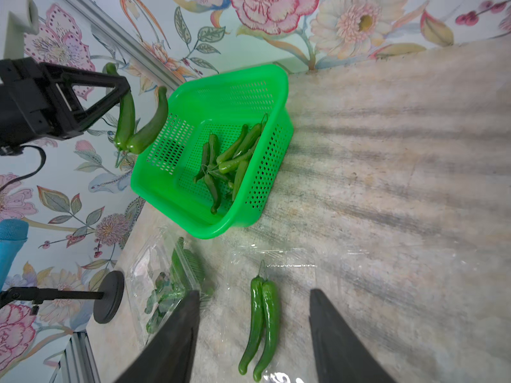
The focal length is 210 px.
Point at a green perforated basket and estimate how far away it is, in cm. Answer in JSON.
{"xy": [213, 232], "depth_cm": 27.3}
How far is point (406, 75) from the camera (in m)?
0.296
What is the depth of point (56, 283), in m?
0.567
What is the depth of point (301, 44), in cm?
36.4
